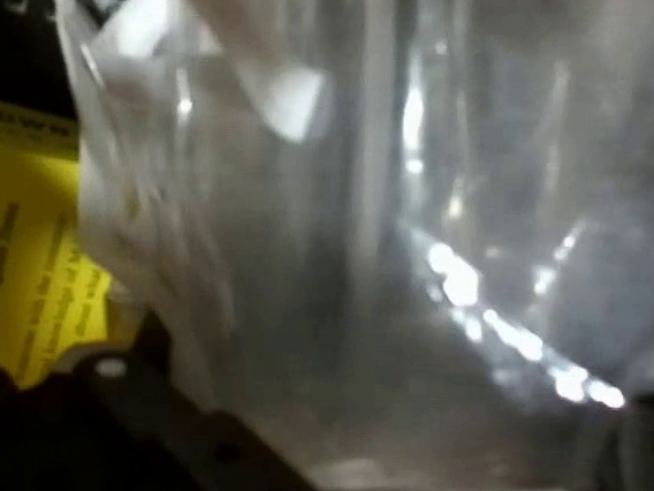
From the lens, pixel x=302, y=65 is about 5.6 inches away.
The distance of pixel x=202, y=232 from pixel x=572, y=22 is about 2.7 inches.
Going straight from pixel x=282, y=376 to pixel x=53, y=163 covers 2.5 inches.
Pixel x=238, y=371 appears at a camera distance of 5.9 inches.
